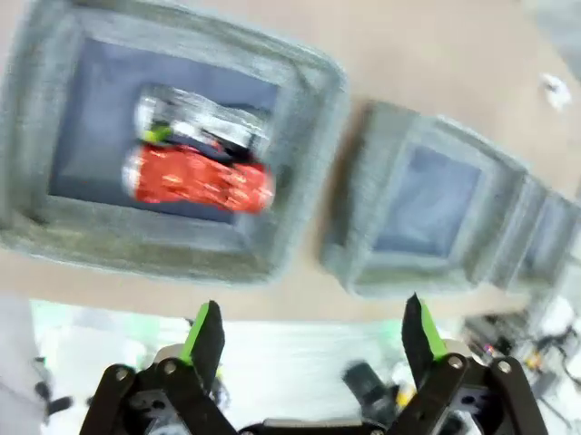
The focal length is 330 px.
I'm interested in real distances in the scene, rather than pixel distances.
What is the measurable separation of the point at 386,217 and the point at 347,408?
71.3cm

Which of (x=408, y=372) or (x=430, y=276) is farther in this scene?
(x=408, y=372)

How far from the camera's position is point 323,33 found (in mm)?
312

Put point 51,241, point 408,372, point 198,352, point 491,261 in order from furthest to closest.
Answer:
1. point 408,372
2. point 491,261
3. point 51,241
4. point 198,352

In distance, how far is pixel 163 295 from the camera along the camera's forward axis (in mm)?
366

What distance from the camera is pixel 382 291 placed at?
0.381 m

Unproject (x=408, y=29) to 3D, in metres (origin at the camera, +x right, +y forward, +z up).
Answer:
(0.140, 0.338, 0.236)

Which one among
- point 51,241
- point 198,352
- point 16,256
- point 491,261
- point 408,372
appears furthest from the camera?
point 408,372

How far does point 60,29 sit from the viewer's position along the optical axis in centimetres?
20.8

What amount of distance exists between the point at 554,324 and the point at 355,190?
1.787 meters

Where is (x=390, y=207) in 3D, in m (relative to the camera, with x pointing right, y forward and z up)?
(0.128, 0.422, 0.020)

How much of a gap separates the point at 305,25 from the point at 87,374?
0.522 metres

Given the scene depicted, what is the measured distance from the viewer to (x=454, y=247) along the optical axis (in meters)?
0.502

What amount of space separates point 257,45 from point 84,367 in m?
0.469

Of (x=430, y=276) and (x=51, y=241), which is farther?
(x=430, y=276)

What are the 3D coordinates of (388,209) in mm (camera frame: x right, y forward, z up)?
(125, 422, 17)

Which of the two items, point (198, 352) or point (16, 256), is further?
point (16, 256)

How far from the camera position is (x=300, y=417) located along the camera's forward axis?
79.7 centimetres

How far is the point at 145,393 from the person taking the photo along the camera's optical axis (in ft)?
0.279

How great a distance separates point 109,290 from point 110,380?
11.71 inches

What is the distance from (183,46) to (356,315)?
433 mm

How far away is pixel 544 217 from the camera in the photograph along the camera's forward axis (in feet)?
1.975

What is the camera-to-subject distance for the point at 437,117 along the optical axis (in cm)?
29.1
